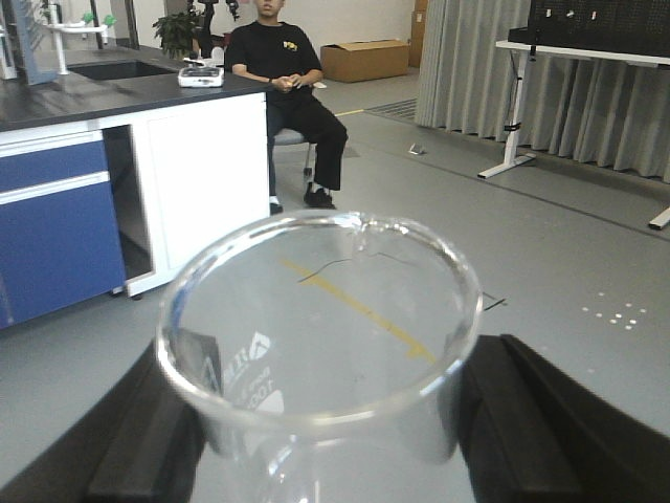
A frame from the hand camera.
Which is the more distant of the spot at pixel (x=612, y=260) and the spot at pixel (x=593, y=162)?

Of the spot at pixel (x=612, y=260) and the spot at pixel (x=593, y=162), the more remote from the camera is the spot at pixel (x=593, y=162).

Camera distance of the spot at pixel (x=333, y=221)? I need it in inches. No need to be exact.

The photo places the spot at pixel (x=333, y=221) at a depth of 5 inches.

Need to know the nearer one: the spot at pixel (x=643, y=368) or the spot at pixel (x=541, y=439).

Of the spot at pixel (x=643, y=368) and the spot at pixel (x=541, y=439), the shallower in depth is the spot at pixel (x=541, y=439).

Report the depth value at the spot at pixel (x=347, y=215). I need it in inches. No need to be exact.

The depth of the spot at pixel (x=347, y=215) is 5 inches.

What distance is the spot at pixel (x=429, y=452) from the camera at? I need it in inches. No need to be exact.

The spot at pixel (x=429, y=452) appears at a camera distance of 4 inches.

